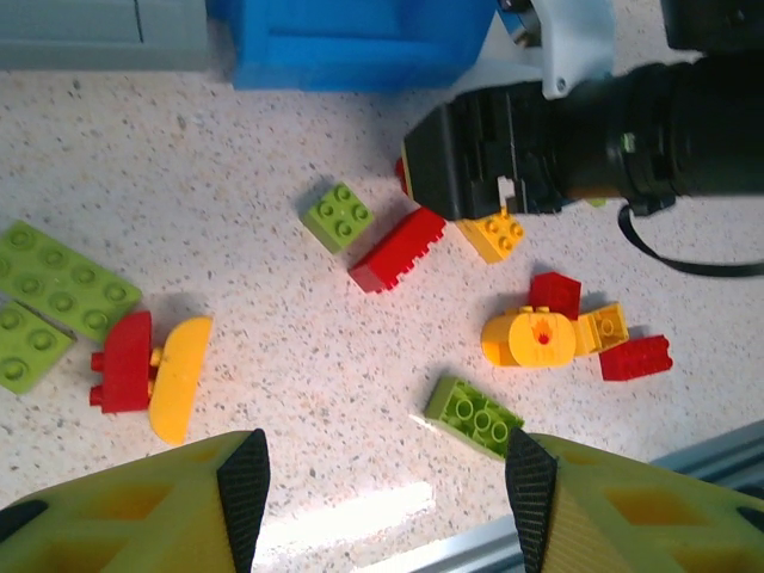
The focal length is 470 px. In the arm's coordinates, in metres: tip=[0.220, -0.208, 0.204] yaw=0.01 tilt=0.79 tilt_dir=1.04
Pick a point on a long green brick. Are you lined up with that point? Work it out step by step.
Long green brick: pixel (73, 291)
Going straight down, the gripper lands at: (232, 400)
Error right in the image ≈ -0.080 m
Error up in the image ≈ 0.053 m
Image right, in the arm's axes = (cos(yaw), sin(yaw)) = (cos(0.01), sin(0.01)) = (1.000, 0.010)
Image up, in the arm's axes = (-sin(yaw), cos(yaw)) = (-0.010, 1.000)
Move = error right * image right + error up * image up = -0.080 * (1.000, 0.010) + 0.053 * (-0.010, 1.000) = (-0.081, 0.052) m
Goal = tip + move = (0.220, -0.208) + (-0.081, 0.052) = (0.139, -0.156) m
Length of the move = sqrt((-0.081)^2 + 0.052^2) = 0.096 m
Lined up (within 0.02 m)? 0.096 >= 0.02, so no
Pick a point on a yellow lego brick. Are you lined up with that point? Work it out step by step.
Yellow lego brick: pixel (601, 328)
Going straight down, the gripper lands at: (232, 400)
Error right in the image ≈ 0.276 m
Error up in the image ≈ 0.050 m
Image right, in the arm's axes = (cos(yaw), sin(yaw)) = (cos(0.01), sin(0.01)) = (1.000, 0.010)
Image up, in the arm's axes = (-sin(yaw), cos(yaw)) = (-0.010, 1.000)
Move = error right * image right + error up * image up = 0.276 * (1.000, 0.010) + 0.050 * (-0.010, 1.000) = (0.276, 0.053) m
Goal = tip + move = (0.220, -0.208) + (0.276, 0.053) = (0.496, -0.155) m
Length of the move = sqrt(0.276^2 + 0.053^2) = 0.281 m
Lined up (within 0.02 m)? 0.281 >= 0.02, so no
